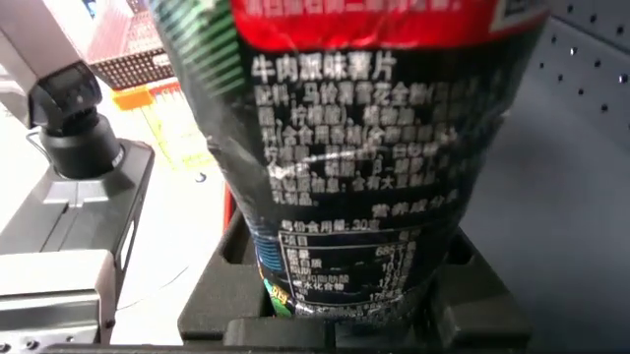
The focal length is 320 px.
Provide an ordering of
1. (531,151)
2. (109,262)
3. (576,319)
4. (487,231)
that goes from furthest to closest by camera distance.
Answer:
(109,262)
(531,151)
(487,231)
(576,319)

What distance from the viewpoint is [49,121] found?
0.357m

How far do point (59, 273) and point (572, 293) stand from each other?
1.485 ft

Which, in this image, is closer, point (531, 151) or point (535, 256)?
point (535, 256)

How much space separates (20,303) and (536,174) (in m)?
0.498

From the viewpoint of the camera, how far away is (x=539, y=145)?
0.291 metres

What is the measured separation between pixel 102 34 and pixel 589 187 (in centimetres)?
83.9

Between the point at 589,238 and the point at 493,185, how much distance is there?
0.070 m

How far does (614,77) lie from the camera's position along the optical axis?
25.7 cm

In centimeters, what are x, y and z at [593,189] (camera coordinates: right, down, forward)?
(22.0, 1.0, 25.1)

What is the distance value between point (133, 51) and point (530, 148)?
2.221 feet

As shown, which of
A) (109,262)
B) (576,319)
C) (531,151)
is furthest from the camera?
(109,262)

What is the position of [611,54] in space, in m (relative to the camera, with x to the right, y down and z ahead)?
(0.239, -0.098, 0.257)

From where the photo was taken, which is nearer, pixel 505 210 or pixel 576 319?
pixel 576 319

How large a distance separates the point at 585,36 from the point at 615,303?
22.1 centimetres

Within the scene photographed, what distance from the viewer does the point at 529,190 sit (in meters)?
0.257

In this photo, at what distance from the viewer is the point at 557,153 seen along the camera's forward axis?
0.281m

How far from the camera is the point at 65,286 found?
330 millimetres

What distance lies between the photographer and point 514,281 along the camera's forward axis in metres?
0.204

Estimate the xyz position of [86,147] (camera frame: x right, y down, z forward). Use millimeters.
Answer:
(-292, -39, 413)

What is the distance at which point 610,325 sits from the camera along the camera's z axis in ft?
0.600

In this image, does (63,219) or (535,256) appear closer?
(535,256)

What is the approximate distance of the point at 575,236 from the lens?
0.738 feet
